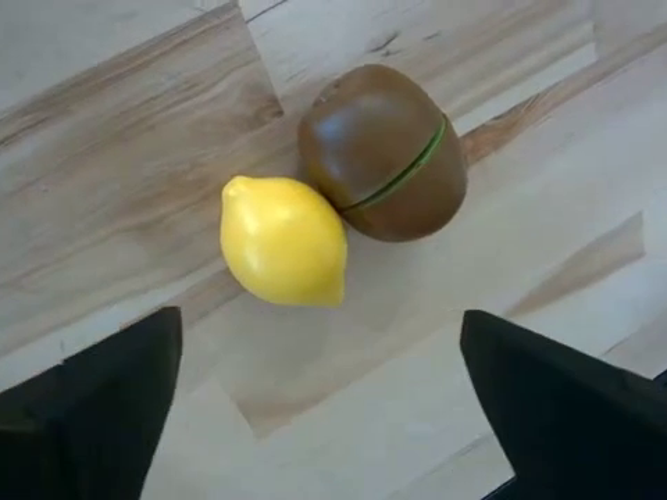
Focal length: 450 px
Q1. Measure the sideways offset of the kiwi from the jaws. I need it in centimeters. Tell me briefly.
A1. 2.4 centimetres right to line up with the kiwi.

Q2. What is the lateral distance, with direction, from the gripper tips to the lemon (centimeters)? Tell me briefly.
A2. It's 0.9 centimetres left.

